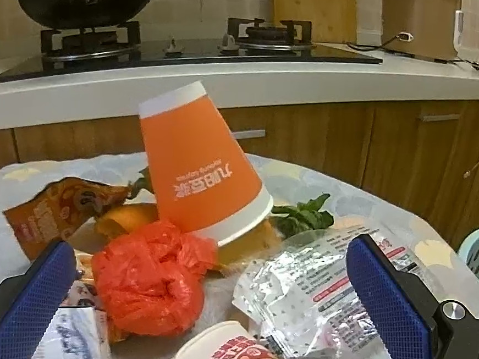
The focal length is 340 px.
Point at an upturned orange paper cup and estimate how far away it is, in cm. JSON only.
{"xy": [201, 168], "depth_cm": 24.0}
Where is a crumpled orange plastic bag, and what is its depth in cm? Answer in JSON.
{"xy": [152, 283], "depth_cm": 18.9}
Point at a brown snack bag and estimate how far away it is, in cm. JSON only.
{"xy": [58, 212], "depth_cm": 24.8}
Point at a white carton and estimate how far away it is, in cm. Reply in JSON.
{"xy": [69, 355], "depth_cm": 13.9}
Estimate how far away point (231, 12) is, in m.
0.99
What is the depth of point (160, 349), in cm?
19.2
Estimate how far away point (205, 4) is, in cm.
96.1
